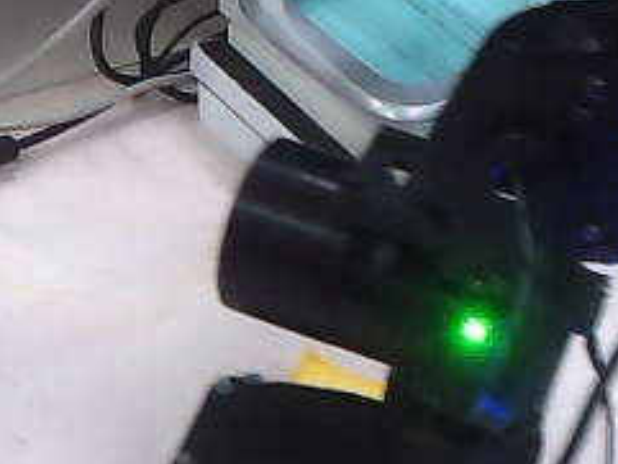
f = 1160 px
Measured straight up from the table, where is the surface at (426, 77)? 9.8 cm.
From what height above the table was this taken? 44.2 cm.
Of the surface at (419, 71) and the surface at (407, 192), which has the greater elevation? The surface at (407, 192).
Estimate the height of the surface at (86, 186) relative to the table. 0.0 cm.
